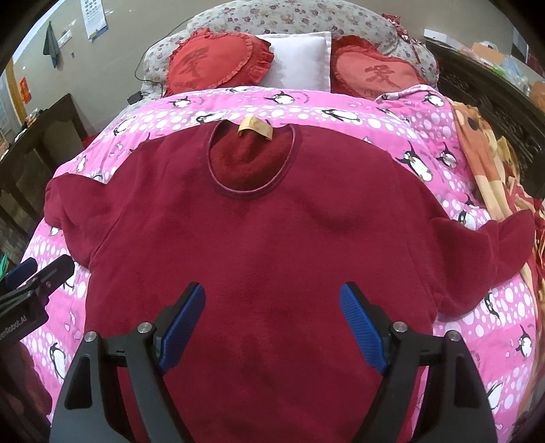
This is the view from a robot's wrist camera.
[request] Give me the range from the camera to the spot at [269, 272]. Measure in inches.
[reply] 6.5 in
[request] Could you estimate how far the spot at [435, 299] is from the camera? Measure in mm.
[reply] 143 mm
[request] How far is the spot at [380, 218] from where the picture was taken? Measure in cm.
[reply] 17.3 cm
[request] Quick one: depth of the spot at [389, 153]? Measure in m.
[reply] 0.199 m
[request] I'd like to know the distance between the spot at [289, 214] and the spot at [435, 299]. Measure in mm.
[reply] 160 mm
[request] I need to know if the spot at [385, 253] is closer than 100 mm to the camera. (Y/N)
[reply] N
